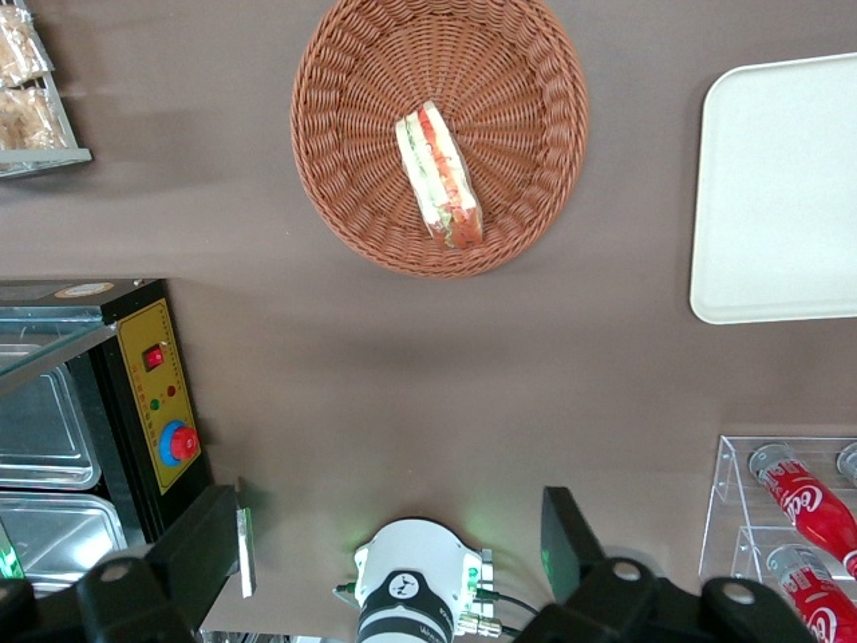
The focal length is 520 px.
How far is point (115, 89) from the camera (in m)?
0.58
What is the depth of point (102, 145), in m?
0.60
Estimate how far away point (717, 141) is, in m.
0.53
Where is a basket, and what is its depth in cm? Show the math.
Position in the image: (496, 63)
Opposite edges: (292, 138), (585, 138)
Size in pixels = 585 - 292 = 293 px
Physical size ≈ 29.1 cm
Depth = focal length * physical size / size in pixels = 520 * 29.1 / 293 = 51.6 cm
